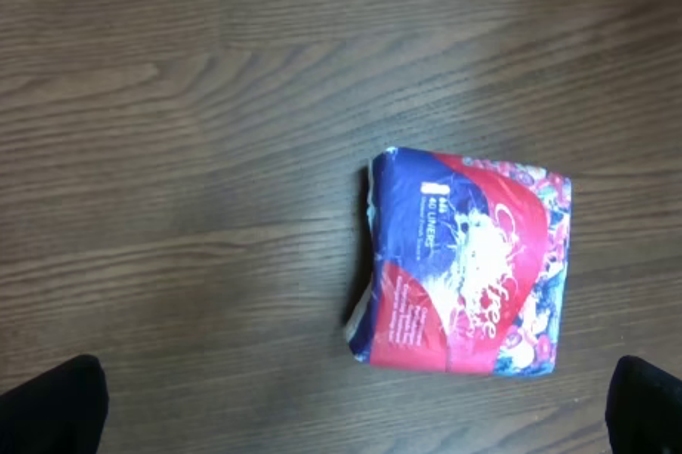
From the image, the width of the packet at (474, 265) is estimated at 118 mm.
